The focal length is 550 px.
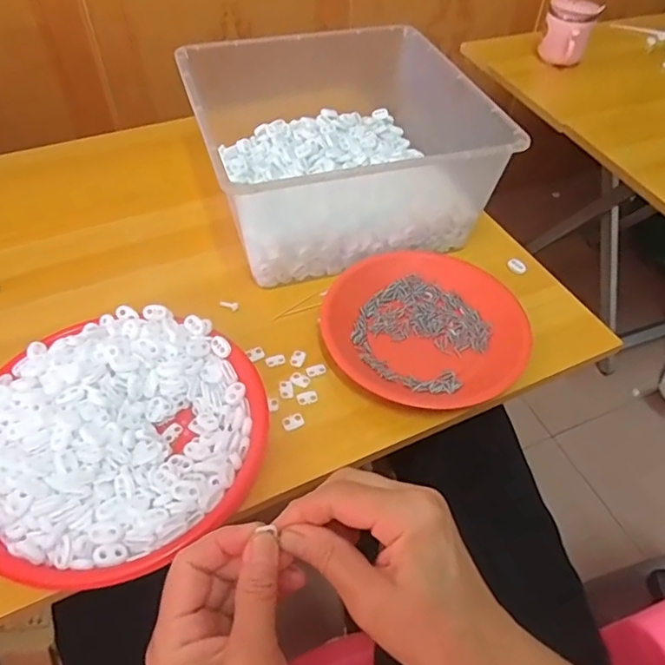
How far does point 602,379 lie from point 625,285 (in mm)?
292

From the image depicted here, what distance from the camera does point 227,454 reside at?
1.445 feet

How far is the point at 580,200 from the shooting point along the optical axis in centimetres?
107.2

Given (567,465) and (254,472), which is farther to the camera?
(567,465)

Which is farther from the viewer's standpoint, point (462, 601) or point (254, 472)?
point (254, 472)

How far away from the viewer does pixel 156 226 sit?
63.3cm

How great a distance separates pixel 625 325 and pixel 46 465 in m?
1.260

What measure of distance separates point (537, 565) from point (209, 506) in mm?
297

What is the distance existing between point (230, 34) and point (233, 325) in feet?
1.967

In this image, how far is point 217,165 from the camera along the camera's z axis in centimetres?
48.4

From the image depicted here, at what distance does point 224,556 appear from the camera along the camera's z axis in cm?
28.9

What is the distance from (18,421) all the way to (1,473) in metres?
0.041

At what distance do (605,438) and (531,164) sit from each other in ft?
1.795

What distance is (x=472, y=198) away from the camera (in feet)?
1.933

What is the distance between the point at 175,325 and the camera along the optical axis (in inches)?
19.58

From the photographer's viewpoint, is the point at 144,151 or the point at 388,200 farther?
the point at 144,151

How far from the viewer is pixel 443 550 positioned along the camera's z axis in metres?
0.262

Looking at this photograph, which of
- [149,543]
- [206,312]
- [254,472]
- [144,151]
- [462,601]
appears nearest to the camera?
[462,601]

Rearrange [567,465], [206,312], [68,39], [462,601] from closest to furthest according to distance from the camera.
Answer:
[462,601]
[206,312]
[68,39]
[567,465]

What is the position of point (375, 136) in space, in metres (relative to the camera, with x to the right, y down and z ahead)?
(0.054, -0.248, 0.701)

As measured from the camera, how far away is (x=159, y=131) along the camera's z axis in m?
0.692

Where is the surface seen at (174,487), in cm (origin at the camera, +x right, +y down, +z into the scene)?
(-11.7, 11.5, 41.1)

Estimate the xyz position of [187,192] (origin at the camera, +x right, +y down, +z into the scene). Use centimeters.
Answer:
(-17.2, -16.5, 65.4)
